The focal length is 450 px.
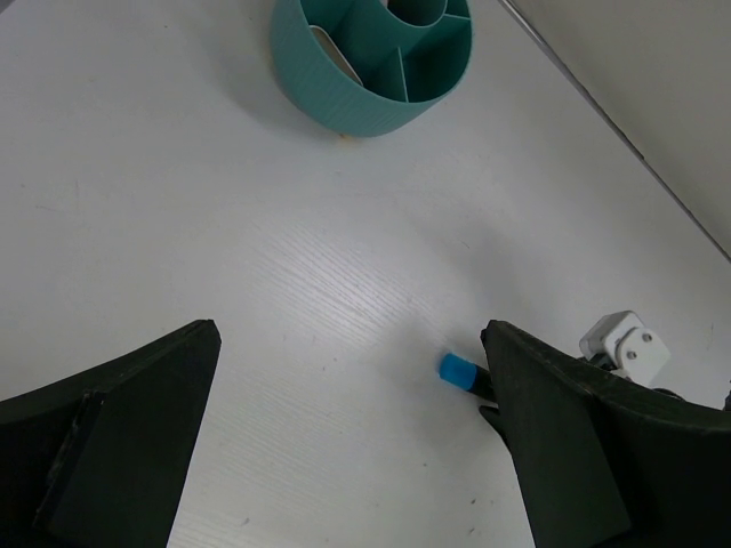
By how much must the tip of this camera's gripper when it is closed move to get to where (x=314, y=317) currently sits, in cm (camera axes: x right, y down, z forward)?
(-4.0, 1.6, 23.0)

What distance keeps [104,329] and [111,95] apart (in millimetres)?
170

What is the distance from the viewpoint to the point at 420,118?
44.5 cm

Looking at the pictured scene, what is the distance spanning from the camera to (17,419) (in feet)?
0.23

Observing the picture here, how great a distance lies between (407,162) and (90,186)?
0.27 m

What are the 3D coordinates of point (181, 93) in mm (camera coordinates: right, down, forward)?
(-146, -146, 345)

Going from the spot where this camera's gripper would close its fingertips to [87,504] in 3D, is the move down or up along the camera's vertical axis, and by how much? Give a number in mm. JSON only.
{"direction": "down", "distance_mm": 25}

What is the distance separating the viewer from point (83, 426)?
0.08 meters

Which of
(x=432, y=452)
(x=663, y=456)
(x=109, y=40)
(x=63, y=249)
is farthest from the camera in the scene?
(x=432, y=452)

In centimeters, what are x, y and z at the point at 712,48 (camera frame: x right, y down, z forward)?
(36.4, -24.6, 47.0)

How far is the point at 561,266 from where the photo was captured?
1.695 feet

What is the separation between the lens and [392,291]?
1.361 feet

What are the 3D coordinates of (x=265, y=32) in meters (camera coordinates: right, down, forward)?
(-0.088, -0.212, 0.379)

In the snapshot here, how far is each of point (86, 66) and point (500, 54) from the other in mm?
410

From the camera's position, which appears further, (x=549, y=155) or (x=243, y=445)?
(x=549, y=155)

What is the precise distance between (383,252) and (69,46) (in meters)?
0.28

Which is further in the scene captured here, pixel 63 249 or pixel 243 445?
pixel 243 445

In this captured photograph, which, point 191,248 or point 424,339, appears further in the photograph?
point 424,339

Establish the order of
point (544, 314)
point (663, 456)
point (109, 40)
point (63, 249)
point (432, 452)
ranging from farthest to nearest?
1. point (544, 314)
2. point (432, 452)
3. point (109, 40)
4. point (63, 249)
5. point (663, 456)

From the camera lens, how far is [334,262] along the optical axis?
391 millimetres

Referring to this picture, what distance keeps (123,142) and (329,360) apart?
0.759 feet

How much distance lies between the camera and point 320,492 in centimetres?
37.0

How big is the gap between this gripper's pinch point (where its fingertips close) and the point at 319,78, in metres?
0.23

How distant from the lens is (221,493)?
0.34 metres

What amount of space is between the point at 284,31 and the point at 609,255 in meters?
0.46

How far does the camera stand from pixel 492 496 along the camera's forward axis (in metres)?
0.45

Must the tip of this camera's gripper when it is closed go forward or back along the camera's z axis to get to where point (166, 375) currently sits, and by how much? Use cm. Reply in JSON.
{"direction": "back", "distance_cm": 3.7}
